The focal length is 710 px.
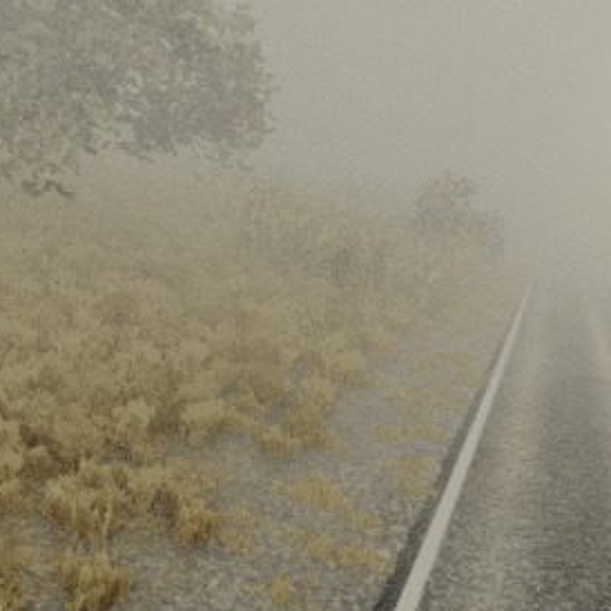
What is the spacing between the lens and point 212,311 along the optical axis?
42.8 feet

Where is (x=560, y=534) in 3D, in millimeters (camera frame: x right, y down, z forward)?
(2959, 2626, 7670)

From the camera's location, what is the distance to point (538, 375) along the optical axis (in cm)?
1510

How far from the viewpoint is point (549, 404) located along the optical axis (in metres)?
13.0

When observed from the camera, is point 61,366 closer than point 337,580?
No

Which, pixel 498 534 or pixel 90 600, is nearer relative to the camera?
pixel 90 600

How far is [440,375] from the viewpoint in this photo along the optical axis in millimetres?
13937

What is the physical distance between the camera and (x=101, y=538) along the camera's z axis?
5.93 meters

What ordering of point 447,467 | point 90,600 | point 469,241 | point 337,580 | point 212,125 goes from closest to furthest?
point 90,600, point 337,580, point 447,467, point 212,125, point 469,241

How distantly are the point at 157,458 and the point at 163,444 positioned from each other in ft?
1.56

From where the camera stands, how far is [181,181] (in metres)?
30.6

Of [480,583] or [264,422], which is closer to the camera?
[480,583]

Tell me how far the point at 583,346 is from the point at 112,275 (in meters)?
12.7

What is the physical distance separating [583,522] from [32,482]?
6.16m

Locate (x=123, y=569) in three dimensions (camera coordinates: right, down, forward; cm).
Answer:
(-136, 199, 521)

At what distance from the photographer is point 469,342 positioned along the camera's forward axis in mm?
17117

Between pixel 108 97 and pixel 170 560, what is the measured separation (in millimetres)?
13311

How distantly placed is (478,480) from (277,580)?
3745 mm

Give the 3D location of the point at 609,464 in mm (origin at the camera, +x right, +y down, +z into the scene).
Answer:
(4710, 2440, 10365)

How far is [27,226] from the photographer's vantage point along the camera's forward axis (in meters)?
16.4

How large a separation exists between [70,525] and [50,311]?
4.98m

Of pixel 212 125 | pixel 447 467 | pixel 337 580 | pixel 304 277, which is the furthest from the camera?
pixel 212 125
